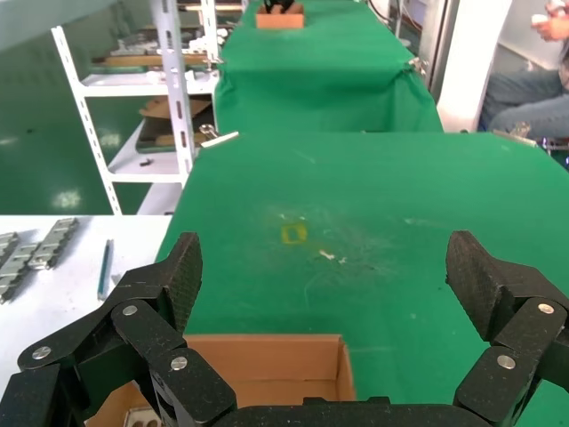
Between the spot at pixel (466, 160) and the spot at pixel (212, 310), the nearer to the camera turns out to be the spot at pixel (212, 310).
The depth of the spot at pixel (409, 140) is 684 mm.
Between the spot at pixel (212, 260) and the spot at pixel (260, 59), the one that comes first in depth is the spot at pixel (212, 260).
Measured from the camera, the spot at pixel (310, 169) is 606 mm away.
The spot at pixel (196, 50) has a depth from the camera of 1339 mm.
